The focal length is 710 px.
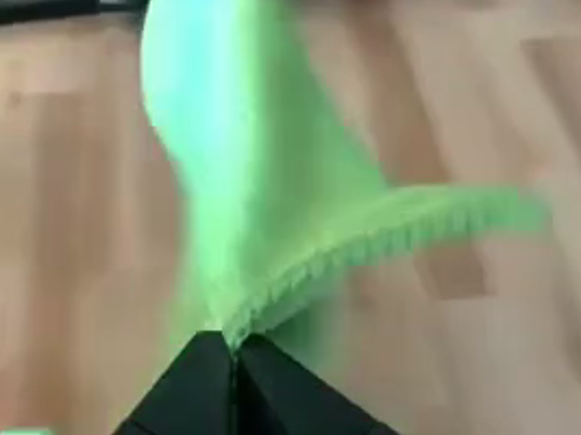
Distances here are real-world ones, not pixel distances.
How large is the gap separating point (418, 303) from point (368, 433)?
39.3 centimetres

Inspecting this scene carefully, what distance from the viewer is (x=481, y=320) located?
17.87 inches

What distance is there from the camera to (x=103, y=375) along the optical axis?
0.415m

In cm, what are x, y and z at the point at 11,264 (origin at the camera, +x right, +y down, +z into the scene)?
(-18.9, 3.1, 45.6)

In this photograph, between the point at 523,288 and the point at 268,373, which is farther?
the point at 523,288

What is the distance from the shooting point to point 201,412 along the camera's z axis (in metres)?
0.075

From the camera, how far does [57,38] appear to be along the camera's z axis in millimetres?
582

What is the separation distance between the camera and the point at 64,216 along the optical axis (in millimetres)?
480

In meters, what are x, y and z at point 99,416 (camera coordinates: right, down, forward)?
(-0.113, 0.118, 0.401)

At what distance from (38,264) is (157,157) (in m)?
0.119

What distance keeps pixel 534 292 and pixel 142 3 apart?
368mm

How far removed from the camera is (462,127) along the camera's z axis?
0.544m

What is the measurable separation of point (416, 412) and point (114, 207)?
240 mm

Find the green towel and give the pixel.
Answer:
(240, 309)

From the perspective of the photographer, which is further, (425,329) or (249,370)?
(425,329)

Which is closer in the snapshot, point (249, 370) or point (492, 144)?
point (249, 370)

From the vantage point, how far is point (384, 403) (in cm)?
41.8

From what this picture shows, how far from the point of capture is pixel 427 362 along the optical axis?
0.435m
